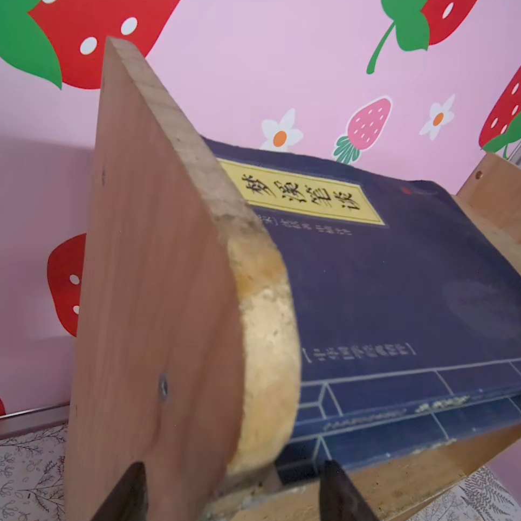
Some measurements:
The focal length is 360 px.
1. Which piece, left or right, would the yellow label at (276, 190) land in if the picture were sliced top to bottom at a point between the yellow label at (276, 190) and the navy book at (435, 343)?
left
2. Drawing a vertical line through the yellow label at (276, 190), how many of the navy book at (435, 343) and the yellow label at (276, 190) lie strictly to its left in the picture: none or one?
none
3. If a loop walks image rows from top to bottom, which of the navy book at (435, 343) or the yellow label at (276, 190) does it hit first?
the yellow label
